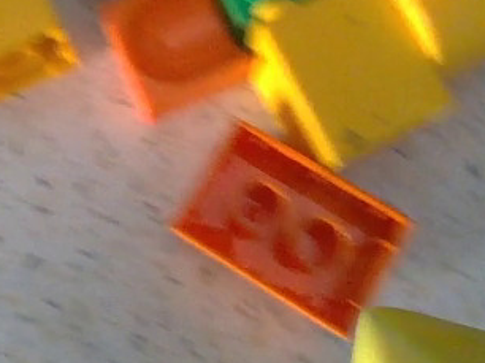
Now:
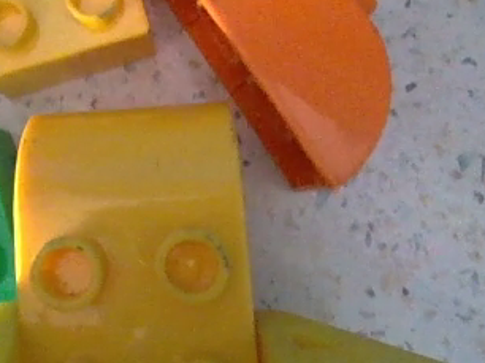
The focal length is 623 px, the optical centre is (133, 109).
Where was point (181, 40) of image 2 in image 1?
out of view
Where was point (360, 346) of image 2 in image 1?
on the gripper
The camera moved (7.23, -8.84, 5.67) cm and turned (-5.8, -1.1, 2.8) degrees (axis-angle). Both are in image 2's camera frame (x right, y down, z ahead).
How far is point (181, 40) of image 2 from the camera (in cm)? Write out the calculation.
In image 1: out of view, so can't triangulate
Depth by eye ≈ 12.6 cm
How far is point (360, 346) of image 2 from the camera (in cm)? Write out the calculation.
In image 1: it moves with the camera, so can't triangulate
Depth by eye ≈ 7.6 cm
